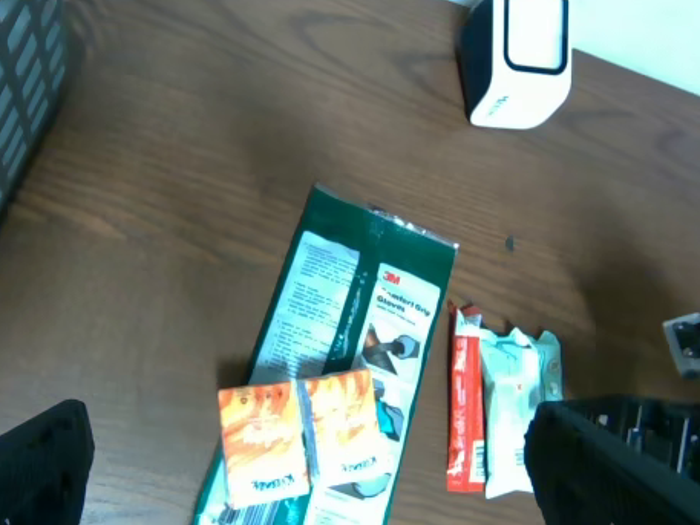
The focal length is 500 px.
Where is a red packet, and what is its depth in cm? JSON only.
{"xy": [466, 443], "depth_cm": 39.8}
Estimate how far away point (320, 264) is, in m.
0.413
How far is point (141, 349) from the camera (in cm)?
36.5
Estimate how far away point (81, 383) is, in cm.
34.8
